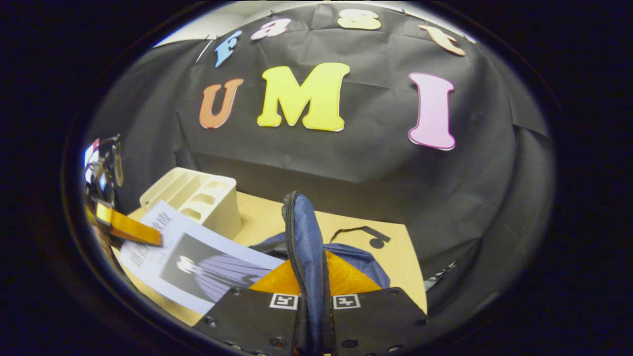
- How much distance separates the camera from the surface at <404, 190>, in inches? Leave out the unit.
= 19.3
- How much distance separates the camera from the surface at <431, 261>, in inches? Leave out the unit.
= 21.2
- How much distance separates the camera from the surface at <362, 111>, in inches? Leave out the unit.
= 16.9
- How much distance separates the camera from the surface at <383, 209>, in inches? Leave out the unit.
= 22.0
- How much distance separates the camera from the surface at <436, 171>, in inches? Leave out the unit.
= 16.2
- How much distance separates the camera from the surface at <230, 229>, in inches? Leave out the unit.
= 16.1
